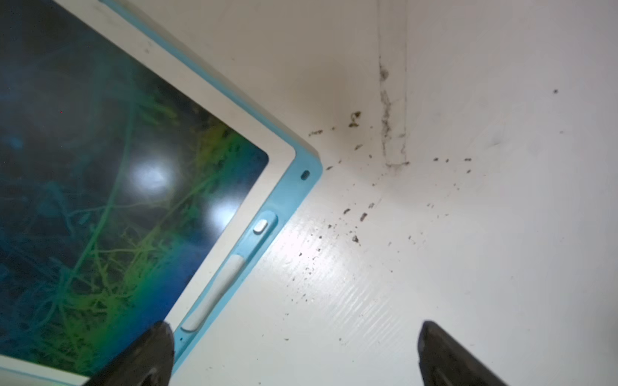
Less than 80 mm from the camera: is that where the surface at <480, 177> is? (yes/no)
no

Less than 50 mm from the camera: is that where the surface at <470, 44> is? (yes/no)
no

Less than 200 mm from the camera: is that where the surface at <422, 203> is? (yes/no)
yes

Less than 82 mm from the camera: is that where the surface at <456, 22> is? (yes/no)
no

